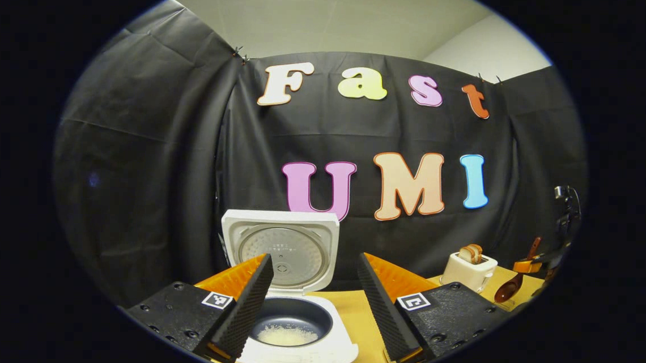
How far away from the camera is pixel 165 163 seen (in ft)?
1.363

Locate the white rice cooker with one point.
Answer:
(319, 355)

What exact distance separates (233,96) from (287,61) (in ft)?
1.309

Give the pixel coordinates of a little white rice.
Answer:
(288, 334)

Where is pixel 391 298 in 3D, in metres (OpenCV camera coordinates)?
(0.039, 0.074, 0.075)

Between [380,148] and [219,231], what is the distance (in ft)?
2.607

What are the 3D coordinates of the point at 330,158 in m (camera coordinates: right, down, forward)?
(0.032, -0.104, 0.731)

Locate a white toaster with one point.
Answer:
(468,272)

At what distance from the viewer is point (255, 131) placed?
2.522ft

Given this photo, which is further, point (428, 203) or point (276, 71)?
point (276, 71)

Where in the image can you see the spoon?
(508, 289)

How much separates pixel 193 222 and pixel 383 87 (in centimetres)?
105.3

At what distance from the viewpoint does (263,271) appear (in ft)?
0.385

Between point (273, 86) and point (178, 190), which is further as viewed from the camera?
point (273, 86)

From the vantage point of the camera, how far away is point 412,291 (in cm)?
7.8

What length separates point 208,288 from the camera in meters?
0.075

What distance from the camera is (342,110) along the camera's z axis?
2.429 feet

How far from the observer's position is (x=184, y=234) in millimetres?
499

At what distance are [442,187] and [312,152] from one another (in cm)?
58.3

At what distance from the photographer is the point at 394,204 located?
67.0 centimetres

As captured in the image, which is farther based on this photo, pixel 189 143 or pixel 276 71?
pixel 276 71
